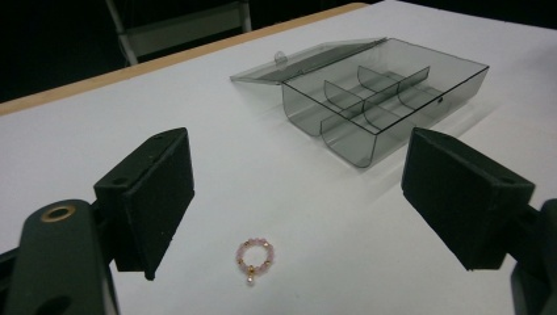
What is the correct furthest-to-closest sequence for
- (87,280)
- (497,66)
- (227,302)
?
1. (497,66)
2. (227,302)
3. (87,280)

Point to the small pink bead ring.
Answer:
(254, 257)

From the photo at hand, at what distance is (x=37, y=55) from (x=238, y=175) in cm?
179.6

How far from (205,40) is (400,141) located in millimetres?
1916

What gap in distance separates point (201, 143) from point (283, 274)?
0.170 metres

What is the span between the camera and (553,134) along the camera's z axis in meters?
0.279

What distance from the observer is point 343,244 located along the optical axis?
20.4cm

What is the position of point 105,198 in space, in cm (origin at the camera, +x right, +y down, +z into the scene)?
(-4.1, 1.0, 6.7)

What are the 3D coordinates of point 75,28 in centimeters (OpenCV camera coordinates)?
(-106.7, -68.2, 148.6)

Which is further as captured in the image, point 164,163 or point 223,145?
point 223,145

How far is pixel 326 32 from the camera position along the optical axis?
1.777ft

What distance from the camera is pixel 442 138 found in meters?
0.092

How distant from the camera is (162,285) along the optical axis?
0.190 meters

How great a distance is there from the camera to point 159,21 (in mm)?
1665

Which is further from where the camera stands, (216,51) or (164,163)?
(216,51)

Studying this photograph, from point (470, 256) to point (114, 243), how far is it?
0.092 m

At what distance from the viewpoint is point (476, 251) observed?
2.90 inches

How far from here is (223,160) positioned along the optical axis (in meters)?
0.282
